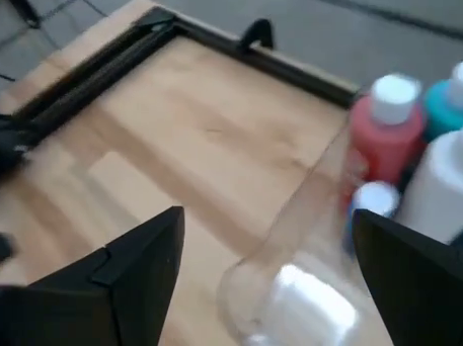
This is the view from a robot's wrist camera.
Input: What is the depth value of the red bottle? Roughly is fine.
Output: 22 cm.
Input: 1 cm wide hole, the white cap located at (396,88) pass or not
Return a boolean.
Output: False
Input: how far between the white cap located at (396,88) and the red bottle located at (385,118)
Roughly is fine.
Output: 2 cm.
Input: What's the camera depth reading for the white cap located at (396,88)? Roughly is fine.
Output: 22 cm.
